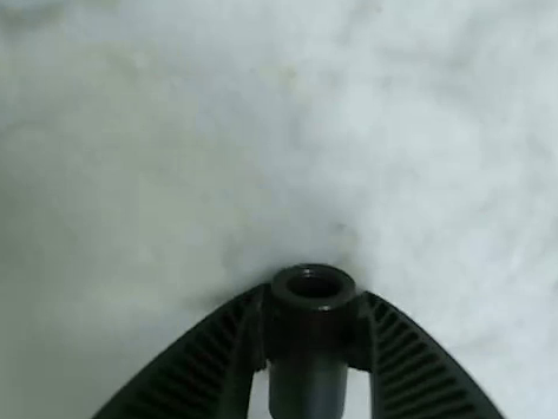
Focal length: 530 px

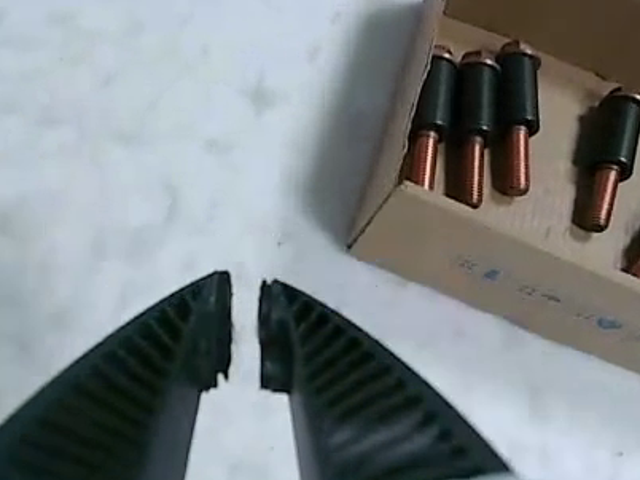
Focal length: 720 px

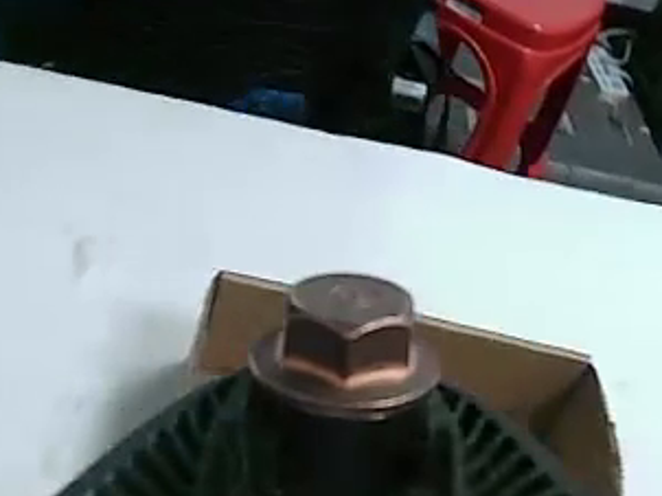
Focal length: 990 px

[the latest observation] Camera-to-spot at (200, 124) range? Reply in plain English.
The camera sees the spot at (200, 124) at a depth of 49.5 cm.

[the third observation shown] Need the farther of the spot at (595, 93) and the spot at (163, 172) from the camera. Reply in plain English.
Checking the spot at (595, 93) against the spot at (163, 172), the farther from the camera turns out to be the spot at (595, 93).

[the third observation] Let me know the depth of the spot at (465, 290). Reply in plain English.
The depth of the spot at (465, 290) is 45.6 cm.

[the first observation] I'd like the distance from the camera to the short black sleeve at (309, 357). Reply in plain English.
The z-distance from the camera to the short black sleeve at (309, 357) is 12.0 cm.

